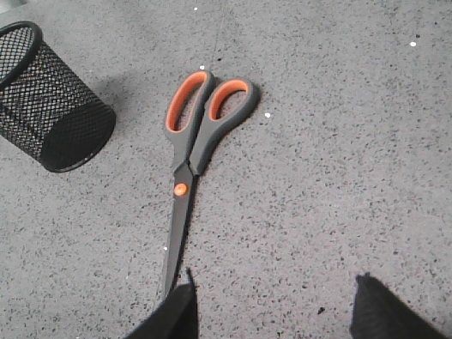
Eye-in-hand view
Q1. Lateral offset, tool tip to the scissors?
[A] 63 mm to the left
[B] 63 mm to the right
A1. [A] 63 mm to the left

Q2. tcp to the scissors along the approach axis, how far
[A] 138 mm
[B] 231 mm
A2. [B] 231 mm

